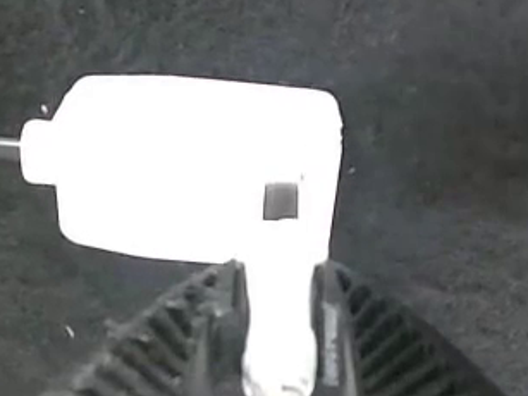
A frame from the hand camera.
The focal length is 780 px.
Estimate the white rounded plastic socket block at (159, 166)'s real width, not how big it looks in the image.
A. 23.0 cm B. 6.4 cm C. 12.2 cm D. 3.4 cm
D
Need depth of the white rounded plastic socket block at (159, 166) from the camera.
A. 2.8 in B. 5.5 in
B
